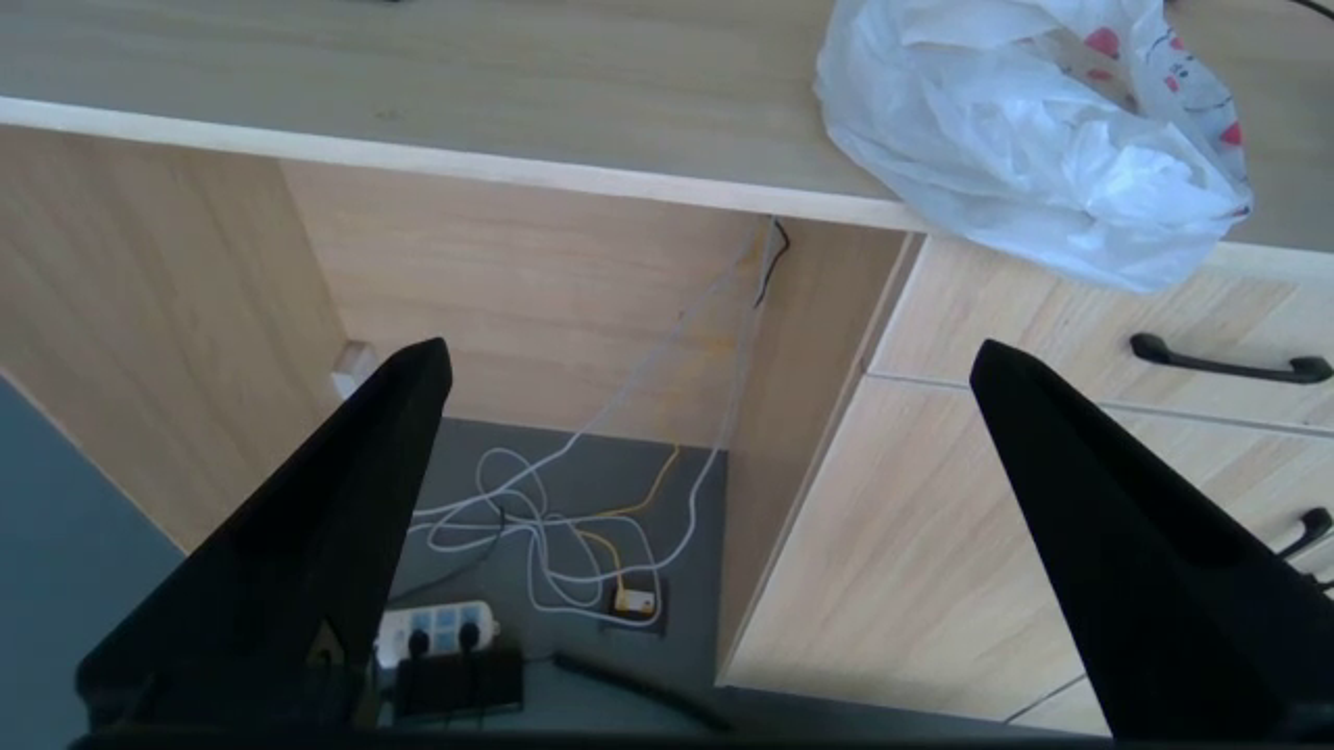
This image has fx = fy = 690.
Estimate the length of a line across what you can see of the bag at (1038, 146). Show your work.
Real size ≈ 25.3 cm
Opposite edges: (836, 146), (1243, 146)
Apparent size = 1243 - 836 = 407 px
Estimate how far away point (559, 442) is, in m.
1.371
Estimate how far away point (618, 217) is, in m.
0.987
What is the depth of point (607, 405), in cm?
131.1
